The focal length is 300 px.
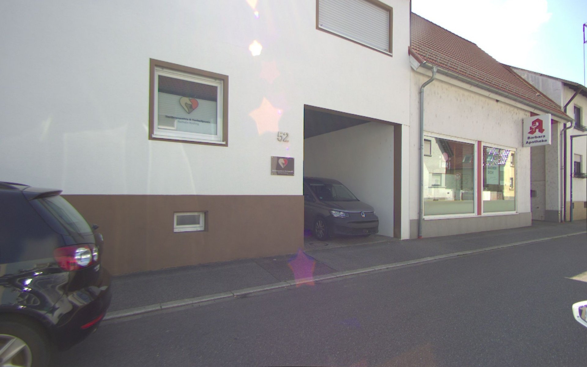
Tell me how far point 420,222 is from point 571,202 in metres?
14.0

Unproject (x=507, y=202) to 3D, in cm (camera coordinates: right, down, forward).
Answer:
(915, 68, 1301)

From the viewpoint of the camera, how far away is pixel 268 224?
658cm

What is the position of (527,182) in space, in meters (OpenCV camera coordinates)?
(13.14, -0.20, 17.05)

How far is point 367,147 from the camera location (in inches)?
404

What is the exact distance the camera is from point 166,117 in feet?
18.8

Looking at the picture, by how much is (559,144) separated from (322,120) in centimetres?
1449

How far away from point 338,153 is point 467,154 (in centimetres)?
503

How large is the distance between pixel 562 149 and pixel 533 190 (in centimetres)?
261

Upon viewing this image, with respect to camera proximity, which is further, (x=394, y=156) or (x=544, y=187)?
(x=544, y=187)

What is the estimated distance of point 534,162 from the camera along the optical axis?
1687 centimetres

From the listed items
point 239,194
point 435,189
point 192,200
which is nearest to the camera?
point 192,200

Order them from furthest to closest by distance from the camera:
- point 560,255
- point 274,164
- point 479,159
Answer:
1. point 479,159
2. point 560,255
3. point 274,164

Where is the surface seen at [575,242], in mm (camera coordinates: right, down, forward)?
(8453, 1638, 9103)

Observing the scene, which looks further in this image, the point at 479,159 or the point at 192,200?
the point at 479,159

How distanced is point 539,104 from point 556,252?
953 cm

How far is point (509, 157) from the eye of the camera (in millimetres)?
13464

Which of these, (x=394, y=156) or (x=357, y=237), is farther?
(x=394, y=156)

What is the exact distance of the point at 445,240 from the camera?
8.93 meters

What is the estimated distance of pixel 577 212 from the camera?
699 inches

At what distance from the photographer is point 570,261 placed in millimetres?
6530

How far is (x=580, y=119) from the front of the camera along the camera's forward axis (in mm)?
18170

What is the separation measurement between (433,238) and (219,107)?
7101mm
